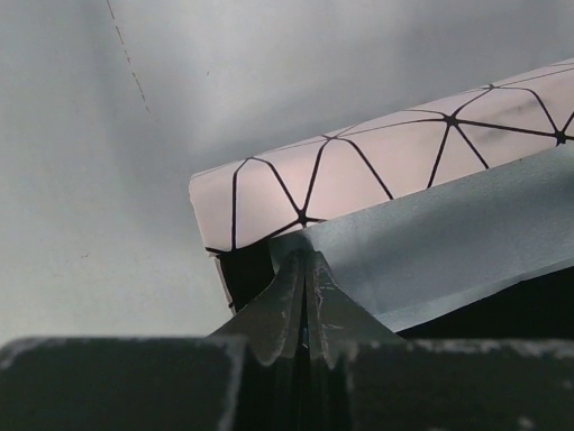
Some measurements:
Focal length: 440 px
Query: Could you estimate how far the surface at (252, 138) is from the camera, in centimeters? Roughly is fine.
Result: 14 cm.
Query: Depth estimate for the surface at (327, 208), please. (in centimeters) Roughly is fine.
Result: 12 cm.
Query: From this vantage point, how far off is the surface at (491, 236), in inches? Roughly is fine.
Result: 7 in.
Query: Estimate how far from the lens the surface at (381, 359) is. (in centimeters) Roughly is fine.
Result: 3 cm.
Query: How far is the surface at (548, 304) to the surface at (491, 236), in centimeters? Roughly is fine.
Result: 3 cm.
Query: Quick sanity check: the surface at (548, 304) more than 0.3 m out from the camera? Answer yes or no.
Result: No.
